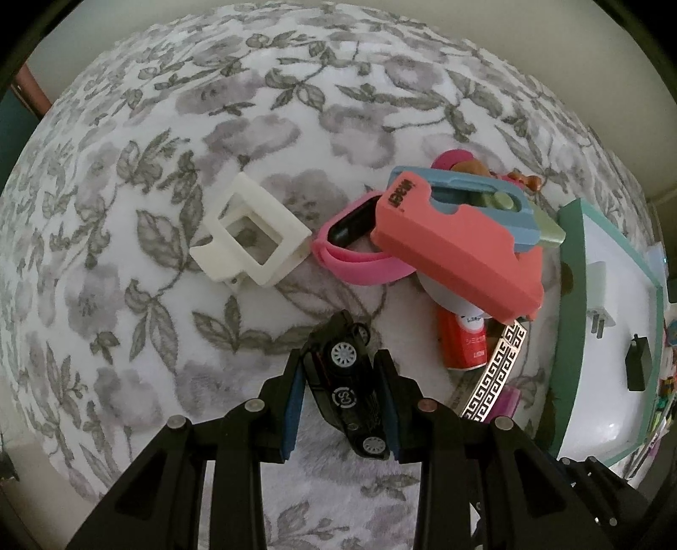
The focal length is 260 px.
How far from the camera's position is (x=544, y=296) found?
0.15 metres

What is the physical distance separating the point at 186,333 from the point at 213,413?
48mm

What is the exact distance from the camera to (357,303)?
0.14 m

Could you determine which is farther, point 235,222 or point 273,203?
point 235,222

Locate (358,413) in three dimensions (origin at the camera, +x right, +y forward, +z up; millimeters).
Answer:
(9, 101, -52)

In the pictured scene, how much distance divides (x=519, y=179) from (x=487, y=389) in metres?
0.13

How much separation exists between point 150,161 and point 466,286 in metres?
0.22

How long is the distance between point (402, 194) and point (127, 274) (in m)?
0.17

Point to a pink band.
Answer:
(355, 262)

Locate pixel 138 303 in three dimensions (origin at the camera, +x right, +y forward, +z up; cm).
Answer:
(-12.4, 12.8, -0.8)

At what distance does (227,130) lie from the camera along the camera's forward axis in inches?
5.87

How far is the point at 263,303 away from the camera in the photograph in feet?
0.44

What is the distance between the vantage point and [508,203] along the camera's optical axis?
92 mm

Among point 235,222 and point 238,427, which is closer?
point 238,427

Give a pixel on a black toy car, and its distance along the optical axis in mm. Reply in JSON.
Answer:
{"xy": [345, 385], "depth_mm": 97}

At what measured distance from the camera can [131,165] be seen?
0.461 feet

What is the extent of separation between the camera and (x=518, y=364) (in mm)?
138

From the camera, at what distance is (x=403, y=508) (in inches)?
4.68

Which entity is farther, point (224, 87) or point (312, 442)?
point (224, 87)
